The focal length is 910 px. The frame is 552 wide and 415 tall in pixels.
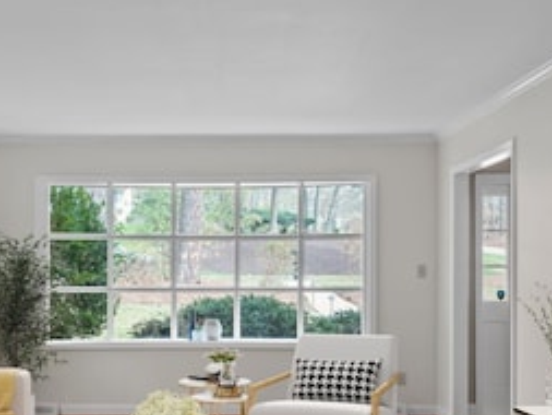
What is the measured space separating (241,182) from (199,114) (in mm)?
1409

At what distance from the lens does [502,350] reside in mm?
8132

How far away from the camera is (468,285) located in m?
7.93

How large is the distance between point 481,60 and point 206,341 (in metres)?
3.78

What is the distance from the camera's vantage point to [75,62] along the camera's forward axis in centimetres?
525

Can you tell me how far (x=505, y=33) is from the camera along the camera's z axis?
485 centimetres

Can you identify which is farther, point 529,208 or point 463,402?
point 463,402

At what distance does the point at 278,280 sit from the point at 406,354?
133 centimetres

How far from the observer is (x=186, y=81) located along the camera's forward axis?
5842mm

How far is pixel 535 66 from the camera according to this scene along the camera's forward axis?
5.61 m

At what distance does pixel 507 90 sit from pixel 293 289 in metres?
2.93

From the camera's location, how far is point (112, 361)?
804 cm

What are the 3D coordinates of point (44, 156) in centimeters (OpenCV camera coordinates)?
(-209, -46, 810)

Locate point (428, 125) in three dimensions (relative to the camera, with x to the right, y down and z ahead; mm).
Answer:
(1258, -671, 7789)

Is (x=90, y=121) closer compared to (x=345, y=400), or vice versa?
(x=345, y=400)

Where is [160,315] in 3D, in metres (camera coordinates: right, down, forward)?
(-1.07, 1.00, 8.26)

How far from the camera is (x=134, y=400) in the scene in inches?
315

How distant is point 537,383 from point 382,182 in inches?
121

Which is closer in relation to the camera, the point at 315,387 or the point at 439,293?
the point at 315,387

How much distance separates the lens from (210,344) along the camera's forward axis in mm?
8049

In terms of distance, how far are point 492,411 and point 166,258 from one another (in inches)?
127
